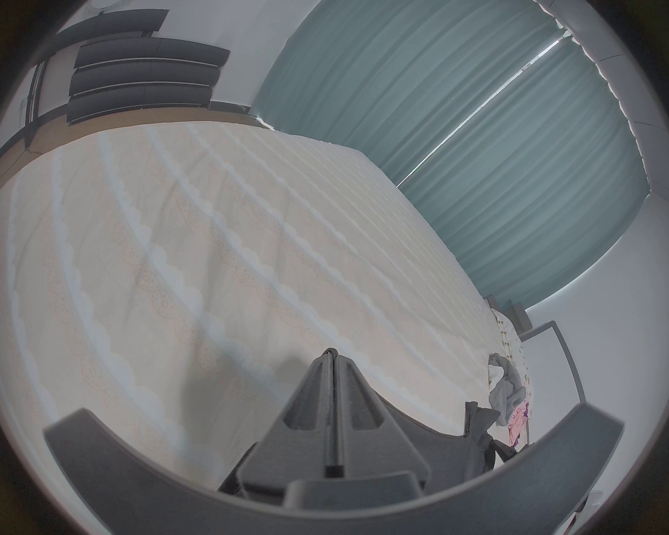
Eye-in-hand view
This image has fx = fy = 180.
- Work out how far the surface at column 274, row 248 is from the surface at column 272, row 313.
- about 79 mm
- Quick sanity check: the surface at column 250, row 185 more than 100 mm out from the camera? (Y/N)
- Y
- Taking depth into account, what's the distance between the surface at column 440, row 193 and the surface at column 481, row 212?
- about 356 mm
- Compare the depth of the surface at column 272, row 313 and the surface at column 274, row 248. Which is farther?
- the surface at column 274, row 248
- Checking: how far is the surface at column 391, row 167 from my camera right now?
- about 1222 mm
